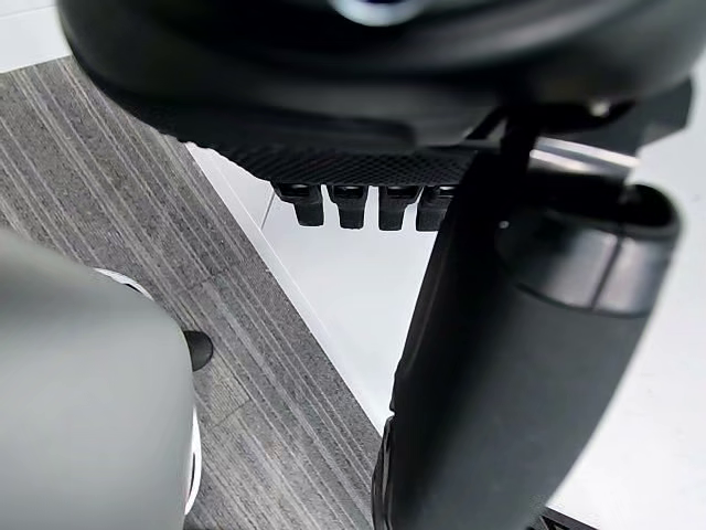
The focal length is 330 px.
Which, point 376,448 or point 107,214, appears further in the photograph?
point 376,448

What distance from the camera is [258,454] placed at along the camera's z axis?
0.566 meters

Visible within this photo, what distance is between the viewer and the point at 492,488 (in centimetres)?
5.9

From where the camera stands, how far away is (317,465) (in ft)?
1.970

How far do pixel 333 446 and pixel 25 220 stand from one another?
2.008 ft

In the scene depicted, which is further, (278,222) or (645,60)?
(278,222)

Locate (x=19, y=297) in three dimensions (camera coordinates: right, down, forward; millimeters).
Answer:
(-143, 8, 134)

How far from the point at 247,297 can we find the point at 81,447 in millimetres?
487

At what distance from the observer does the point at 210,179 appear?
23.50 inches

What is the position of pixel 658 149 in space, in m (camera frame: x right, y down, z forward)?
(0.104, -0.047, 0.120)

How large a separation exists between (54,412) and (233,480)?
0.517m

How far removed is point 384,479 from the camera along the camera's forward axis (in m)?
0.073

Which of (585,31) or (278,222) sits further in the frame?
(278,222)

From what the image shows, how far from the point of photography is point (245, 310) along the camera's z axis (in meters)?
0.596

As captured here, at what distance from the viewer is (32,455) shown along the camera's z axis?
11.1 cm

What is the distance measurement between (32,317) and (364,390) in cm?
49.1

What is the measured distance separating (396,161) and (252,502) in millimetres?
655

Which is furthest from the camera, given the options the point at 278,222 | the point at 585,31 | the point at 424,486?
the point at 278,222

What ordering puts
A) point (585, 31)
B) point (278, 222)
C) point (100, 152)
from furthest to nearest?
point (100, 152), point (278, 222), point (585, 31)

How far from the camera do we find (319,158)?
69 millimetres

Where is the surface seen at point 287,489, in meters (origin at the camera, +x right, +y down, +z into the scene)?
(-0.141, 0.364, 0.575)

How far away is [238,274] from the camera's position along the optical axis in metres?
0.601

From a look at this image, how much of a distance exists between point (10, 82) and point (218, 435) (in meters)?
0.646
